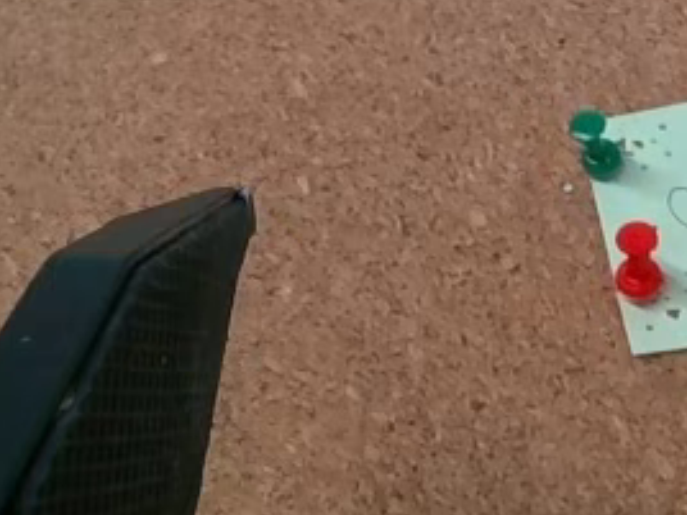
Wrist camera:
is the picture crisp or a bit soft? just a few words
a bit soft and blurry
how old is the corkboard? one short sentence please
i can't tell how old the corkboard is from a photo.
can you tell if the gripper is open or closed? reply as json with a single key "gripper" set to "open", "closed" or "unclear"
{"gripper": "unclear"}
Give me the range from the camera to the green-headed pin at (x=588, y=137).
About 16.9 centimeters
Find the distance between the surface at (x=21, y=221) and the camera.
About 20.8 centimeters
